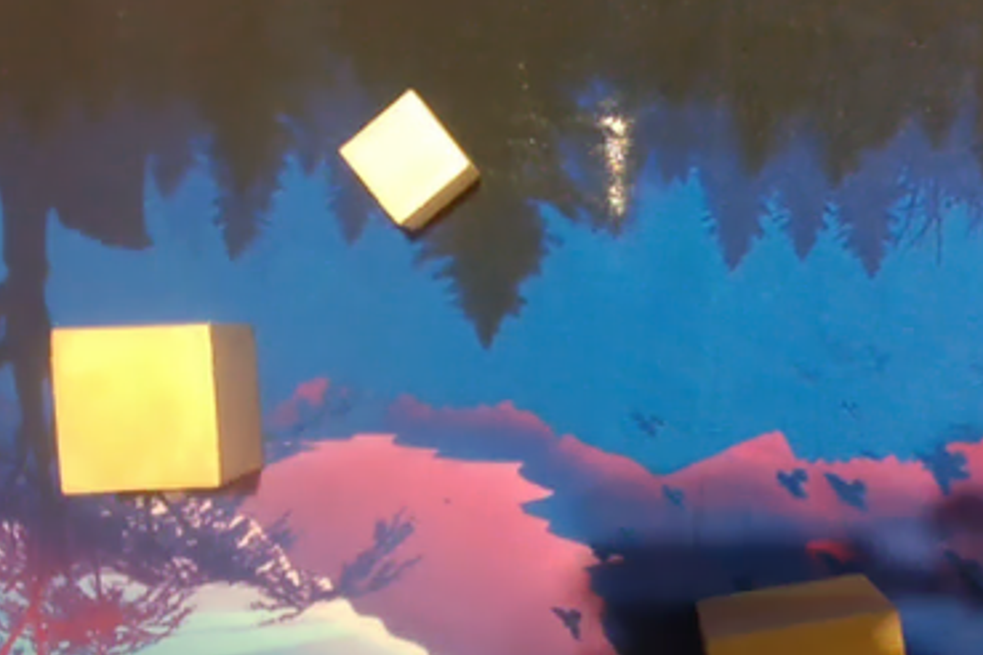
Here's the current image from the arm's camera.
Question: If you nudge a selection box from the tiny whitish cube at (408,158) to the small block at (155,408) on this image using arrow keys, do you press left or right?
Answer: left

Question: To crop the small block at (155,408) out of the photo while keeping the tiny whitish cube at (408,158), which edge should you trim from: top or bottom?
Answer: bottom

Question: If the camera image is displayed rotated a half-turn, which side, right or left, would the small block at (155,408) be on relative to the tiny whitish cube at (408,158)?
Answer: right

